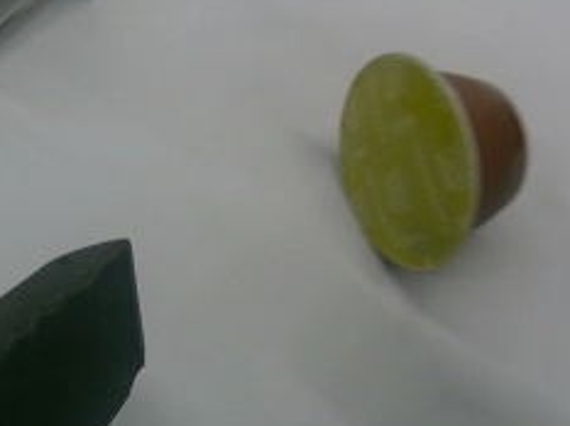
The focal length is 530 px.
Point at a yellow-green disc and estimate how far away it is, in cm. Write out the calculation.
Position in the image: (412, 172)
Edges: (399, 56), (420, 268)
Apparent span = sqrt((420 - 399)**2 + (268 - 56)**2) = 213 px
Real span ~ 5.4 cm
Distance from the camera = focal length * real span / apparent span = 530 * 5.4 / 213 = 13.4 cm
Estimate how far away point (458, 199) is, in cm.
12.5
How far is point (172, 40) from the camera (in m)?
0.18
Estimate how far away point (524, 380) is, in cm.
14.3
